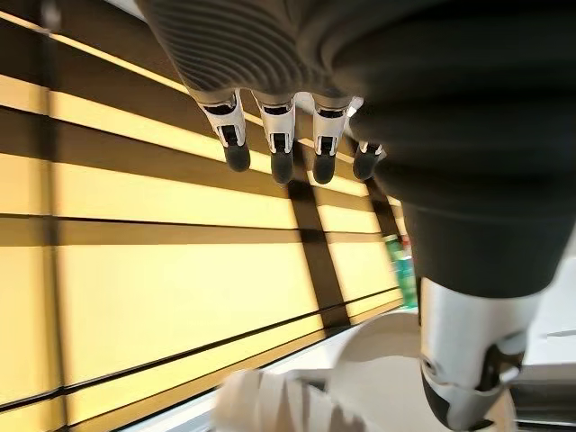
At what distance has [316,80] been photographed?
0.279 feet

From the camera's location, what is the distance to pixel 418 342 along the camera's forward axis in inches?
13.04

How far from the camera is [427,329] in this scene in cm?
11.1

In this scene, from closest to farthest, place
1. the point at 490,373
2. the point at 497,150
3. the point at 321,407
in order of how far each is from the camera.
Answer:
the point at 497,150 → the point at 490,373 → the point at 321,407

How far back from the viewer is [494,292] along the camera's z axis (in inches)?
3.18

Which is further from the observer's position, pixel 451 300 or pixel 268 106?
pixel 268 106

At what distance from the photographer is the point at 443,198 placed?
0.07 m

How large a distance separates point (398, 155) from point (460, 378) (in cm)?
11.5

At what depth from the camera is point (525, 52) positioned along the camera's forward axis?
47 mm

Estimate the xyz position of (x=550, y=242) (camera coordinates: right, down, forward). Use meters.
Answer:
(0.062, 0.003, 0.068)

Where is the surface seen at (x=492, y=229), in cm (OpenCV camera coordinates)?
(4.8, -0.1, 6.8)

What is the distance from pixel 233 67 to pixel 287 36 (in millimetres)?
23

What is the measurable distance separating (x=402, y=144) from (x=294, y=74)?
0.04 metres

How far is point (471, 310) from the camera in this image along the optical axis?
0.09m

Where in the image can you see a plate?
[378, 359]

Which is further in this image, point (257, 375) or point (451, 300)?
point (257, 375)

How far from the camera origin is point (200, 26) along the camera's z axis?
0.231ft

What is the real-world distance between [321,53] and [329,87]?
0.081ft
